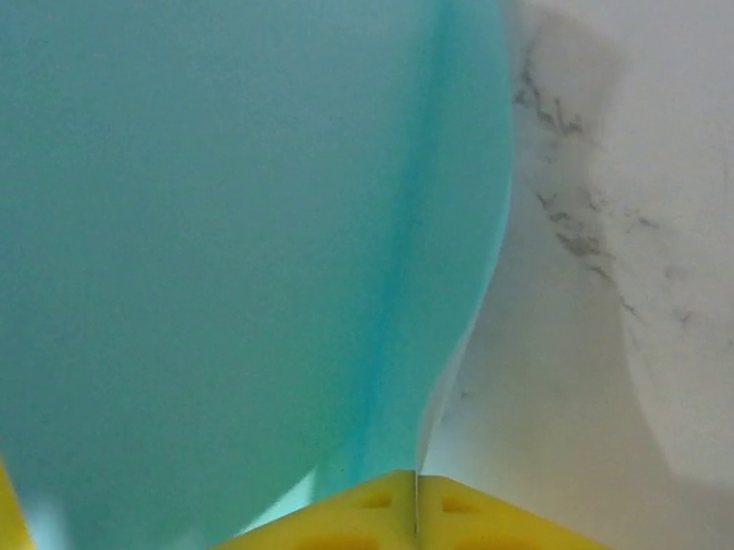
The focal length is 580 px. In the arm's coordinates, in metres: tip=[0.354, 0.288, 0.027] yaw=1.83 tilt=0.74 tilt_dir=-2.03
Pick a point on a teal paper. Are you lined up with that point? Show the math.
Teal paper: pixel (228, 180)
Spot straight below the gripper: (455, 485)
Error right in the picture ≈ -0.024 m
Error up in the picture ≈ 0.053 m
Picture right, in the arm's axes = (cos(yaw), sin(yaw)) = (cos(1.83), sin(1.83)) = (-0.256, 0.967)
Picture up, in the arm's axes = (-sin(yaw), cos(yaw)) = (-0.967, -0.256)
Move = error right × picture right + error up × picture up = -0.024 × (-0.256, 0.967) + 0.053 × (-0.967, -0.256) = (-0.045, -0.037) m
New position = tip + move = (0.354, 0.288) + (-0.045, -0.037) = (0.309, 0.251) m
Length of the move = √((-0.045)² + (-0.037)²) = 0.058 m
Lined up (within 0.02 m)? 0.058 ≥ 0.02, so no
